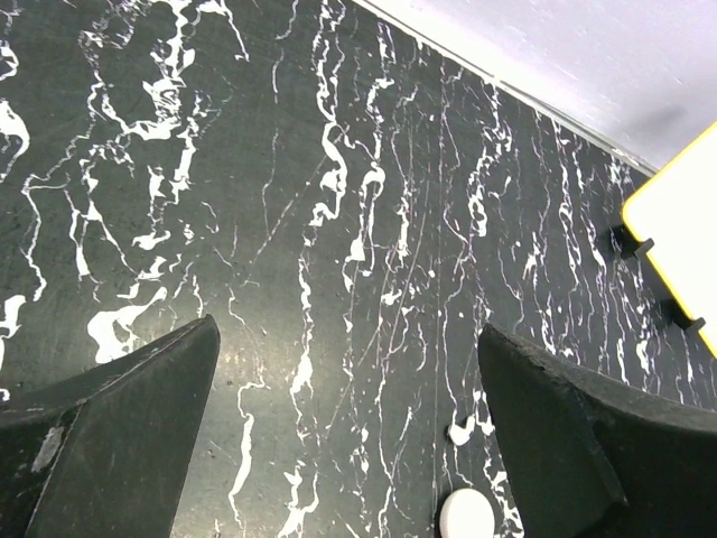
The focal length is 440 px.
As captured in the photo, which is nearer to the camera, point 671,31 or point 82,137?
point 82,137

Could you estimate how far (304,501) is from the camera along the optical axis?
0.296 metres

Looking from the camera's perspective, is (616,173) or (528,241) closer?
(528,241)

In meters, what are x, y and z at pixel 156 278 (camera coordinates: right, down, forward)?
(-0.123, 0.004, 0.277)

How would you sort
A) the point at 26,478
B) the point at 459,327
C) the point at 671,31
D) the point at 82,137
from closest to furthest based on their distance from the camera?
the point at 26,478 < the point at 82,137 < the point at 459,327 < the point at 671,31

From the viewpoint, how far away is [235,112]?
1.089ft

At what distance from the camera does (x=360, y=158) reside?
0.386 m

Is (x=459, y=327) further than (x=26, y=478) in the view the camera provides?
Yes

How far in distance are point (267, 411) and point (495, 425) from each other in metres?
0.201

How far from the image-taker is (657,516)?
0.062 m

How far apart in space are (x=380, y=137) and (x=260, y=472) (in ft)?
0.964

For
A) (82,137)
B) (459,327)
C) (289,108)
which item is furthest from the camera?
(459,327)

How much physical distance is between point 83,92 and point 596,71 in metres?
0.558

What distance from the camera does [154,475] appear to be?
104 millimetres

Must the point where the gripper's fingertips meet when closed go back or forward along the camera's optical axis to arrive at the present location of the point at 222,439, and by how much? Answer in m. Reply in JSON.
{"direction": "forward", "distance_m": 0.128}

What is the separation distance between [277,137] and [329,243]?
94mm

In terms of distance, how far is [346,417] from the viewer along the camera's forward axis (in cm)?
32.6

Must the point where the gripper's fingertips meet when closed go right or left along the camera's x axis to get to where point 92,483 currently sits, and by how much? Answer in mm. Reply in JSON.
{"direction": "left", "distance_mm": 46}

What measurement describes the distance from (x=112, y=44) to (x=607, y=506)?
0.358 metres

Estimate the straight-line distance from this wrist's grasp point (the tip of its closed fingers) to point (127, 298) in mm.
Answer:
178

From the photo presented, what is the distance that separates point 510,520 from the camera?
38.7cm

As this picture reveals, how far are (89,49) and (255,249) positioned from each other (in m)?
0.169

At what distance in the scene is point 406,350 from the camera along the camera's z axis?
36.7 centimetres

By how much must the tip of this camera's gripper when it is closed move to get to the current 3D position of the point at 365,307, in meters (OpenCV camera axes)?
(0.014, 0.010, 0.206)

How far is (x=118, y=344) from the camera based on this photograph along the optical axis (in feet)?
0.847

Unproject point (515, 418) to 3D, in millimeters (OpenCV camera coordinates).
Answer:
(42, 37, 112)

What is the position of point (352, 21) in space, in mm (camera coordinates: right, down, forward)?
(2, -240, 418)
